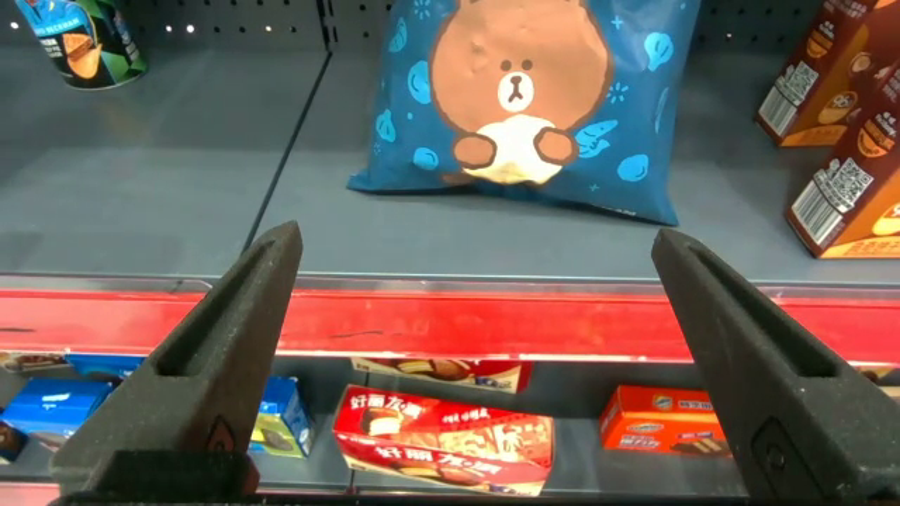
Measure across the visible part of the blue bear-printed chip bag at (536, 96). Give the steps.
Physical size: about 15.9 cm
Edge pixels: (381, 80), (673, 111)
Apparent size = sqrt((673 - 381)^2 + (111 - 80)^2) = 294 px
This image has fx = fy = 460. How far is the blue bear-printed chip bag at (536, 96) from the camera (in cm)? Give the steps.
Depth = focal length * physical size / apparent size = 460 * 15.9 / 294 = 24.9 cm
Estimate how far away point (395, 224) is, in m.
0.299
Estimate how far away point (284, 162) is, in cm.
34.2
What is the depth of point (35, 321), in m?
0.277
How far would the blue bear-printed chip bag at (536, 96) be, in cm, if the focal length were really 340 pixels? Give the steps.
Depth = focal length * physical size / apparent size = 340 * 15.9 / 294 = 18.4 cm
